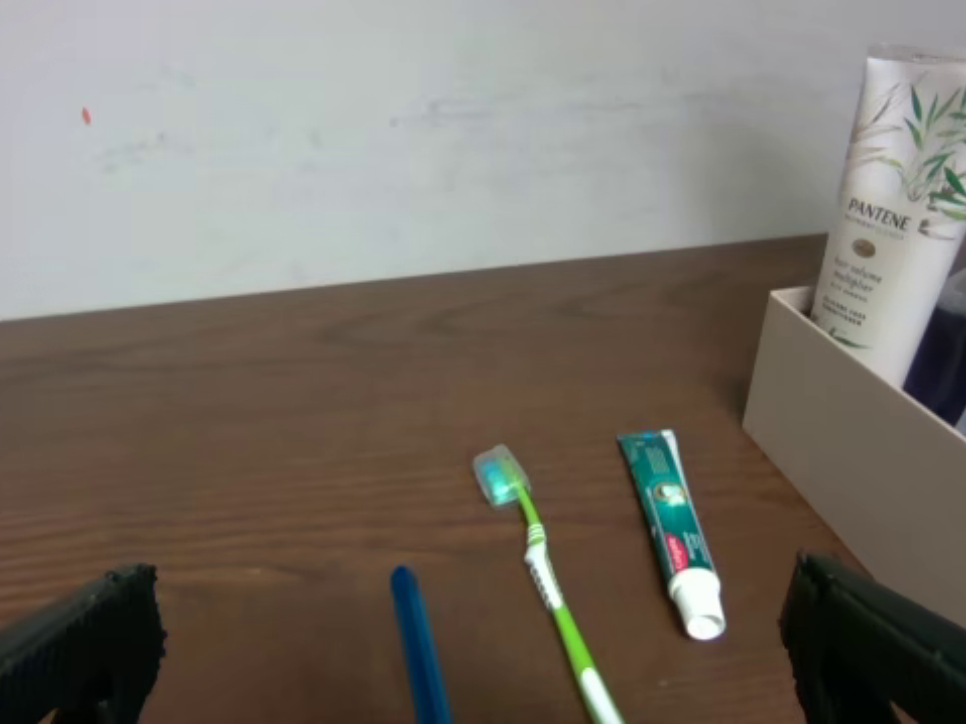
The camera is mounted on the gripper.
With 10 inches more along my pointing direction, would I still be short of the white Pantene tube at pixel (x=944, y=97)? (yes/no)
Answer: No.
Looking down the gripper's axis, how far ahead of the tips is the small toothpaste tube at pixel (x=648, y=448)?
Answer: The forward distance from the fingertips along the tool axis to the small toothpaste tube at pixel (x=648, y=448) is 9 inches.
Say the depth of the green toothbrush.
Answer: The z-distance from the camera to the green toothbrush is 14 inches.
Please say if the small toothpaste tube at pixel (x=648, y=448) is on the left or right of the tool.
Answer: The side of the gripper that the small toothpaste tube at pixel (x=648, y=448) is on is the right.
Give me the in-plane correction for aiming the gripper at the white Pantene tube at pixel (x=944, y=97).
Answer: Before approaching the white Pantene tube at pixel (x=944, y=97), the arm must first move 8 inches right and 2 inches up.
The green toothbrush — left of the gripper or not? (yes/no)
Answer: No.
